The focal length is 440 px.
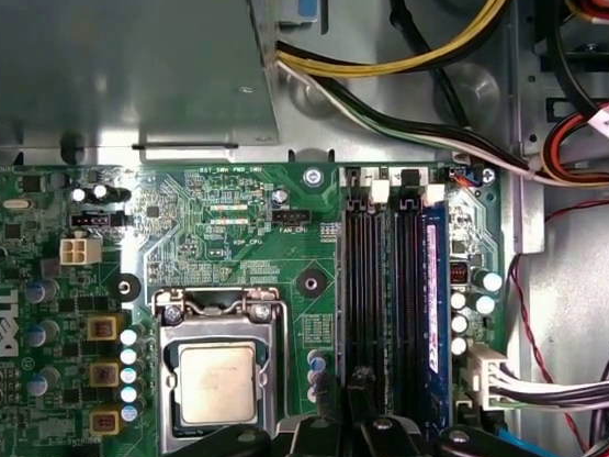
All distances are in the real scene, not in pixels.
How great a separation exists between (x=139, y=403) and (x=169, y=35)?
0.147m

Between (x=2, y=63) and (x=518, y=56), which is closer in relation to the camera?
(x=2, y=63)

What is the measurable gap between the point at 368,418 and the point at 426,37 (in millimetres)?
160

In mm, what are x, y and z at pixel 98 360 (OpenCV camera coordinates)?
(-81, 52, 173)

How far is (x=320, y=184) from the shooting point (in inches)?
7.01

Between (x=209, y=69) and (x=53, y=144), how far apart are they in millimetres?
114

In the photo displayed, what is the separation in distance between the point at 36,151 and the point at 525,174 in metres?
0.200

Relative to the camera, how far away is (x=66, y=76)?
0.100m

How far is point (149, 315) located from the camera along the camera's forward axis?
0.578 feet

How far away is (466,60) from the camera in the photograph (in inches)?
7.51

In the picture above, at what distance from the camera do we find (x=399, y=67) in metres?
0.145

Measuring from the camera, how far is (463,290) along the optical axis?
0.570 ft

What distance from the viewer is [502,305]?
0.581 feet

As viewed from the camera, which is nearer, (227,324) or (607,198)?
(227,324)

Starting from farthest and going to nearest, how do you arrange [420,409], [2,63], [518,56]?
1. [518,56]
2. [420,409]
3. [2,63]

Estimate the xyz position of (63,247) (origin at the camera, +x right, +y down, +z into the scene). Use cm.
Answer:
(-9.1, 0.7, 16.5)

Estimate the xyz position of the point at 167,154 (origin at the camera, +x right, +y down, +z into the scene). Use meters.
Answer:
(-0.057, -0.031, 0.181)

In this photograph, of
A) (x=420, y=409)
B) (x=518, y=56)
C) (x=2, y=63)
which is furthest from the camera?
(x=518, y=56)

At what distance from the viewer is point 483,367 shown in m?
0.158

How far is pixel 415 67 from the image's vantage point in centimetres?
14.6

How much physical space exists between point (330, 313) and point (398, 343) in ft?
0.096

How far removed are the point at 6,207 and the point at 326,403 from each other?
0.148 meters

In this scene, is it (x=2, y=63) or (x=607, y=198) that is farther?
(x=607, y=198)
